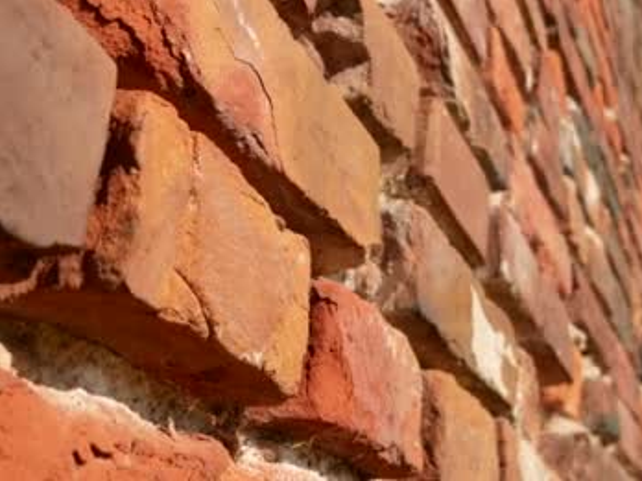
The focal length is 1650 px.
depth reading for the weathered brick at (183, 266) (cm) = 60.0
